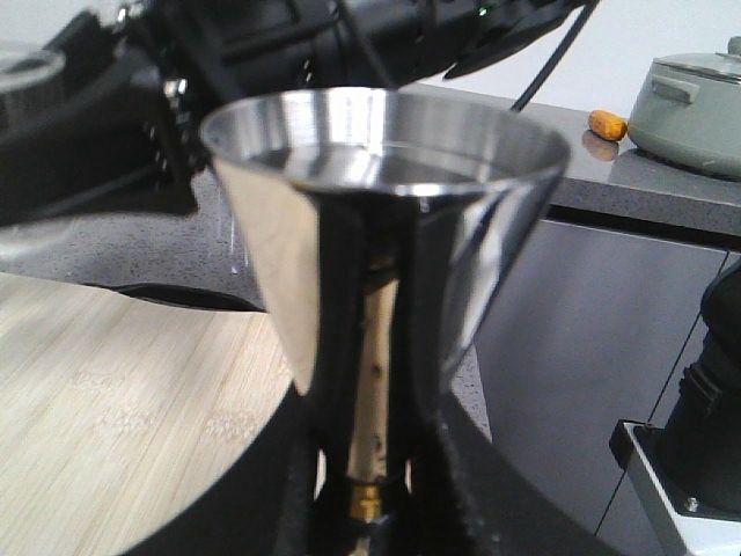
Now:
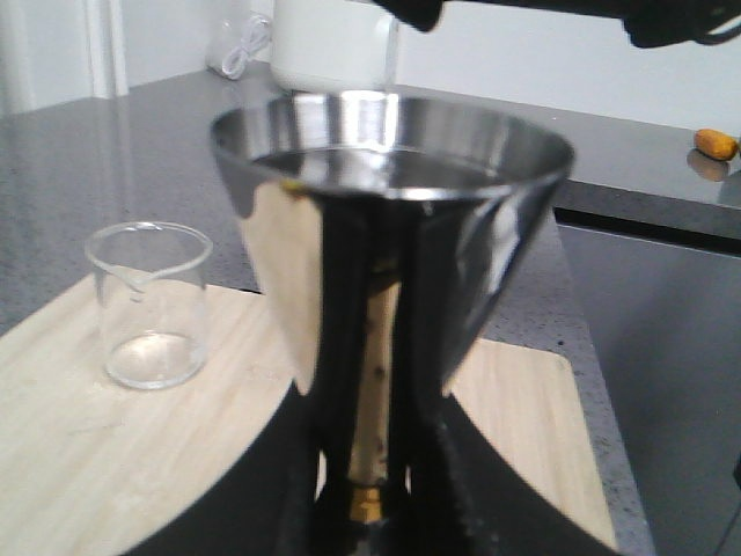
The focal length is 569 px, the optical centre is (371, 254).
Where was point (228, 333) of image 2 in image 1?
[64, 335]
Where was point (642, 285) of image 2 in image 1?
[538, 263]
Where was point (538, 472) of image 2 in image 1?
hidden
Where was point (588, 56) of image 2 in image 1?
hidden
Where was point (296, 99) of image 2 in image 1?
moved
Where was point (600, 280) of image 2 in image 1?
hidden
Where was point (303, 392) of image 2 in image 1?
on the gripper
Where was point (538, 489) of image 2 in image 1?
hidden
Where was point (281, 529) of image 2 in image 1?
on the gripper
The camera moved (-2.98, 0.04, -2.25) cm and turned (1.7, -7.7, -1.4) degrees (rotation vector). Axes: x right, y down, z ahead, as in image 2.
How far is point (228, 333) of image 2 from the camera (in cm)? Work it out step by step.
Match in image 1: (64, 335)
Lens distortion: small
Without the rotation = (64, 335) rotated by (-1.7, 7.7, 1.4) degrees = (154, 341)
Parallax in x = 154 − 228 = -74 px
Pixels from centre = 154 − 371 = -217 px
Depth = (focal length × move right − pixels from centre × move ahead) / parallax = (569 × (-2.98) − (-217) × (-2.25)) / (-74) = (-1695.62 − 488.25) / (-74) = -2183.87 / (-74) = 29.5 cm
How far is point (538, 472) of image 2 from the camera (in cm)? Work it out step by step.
Match in image 1: hidden, so can't triangulate
Depth ≈ 23.6 cm
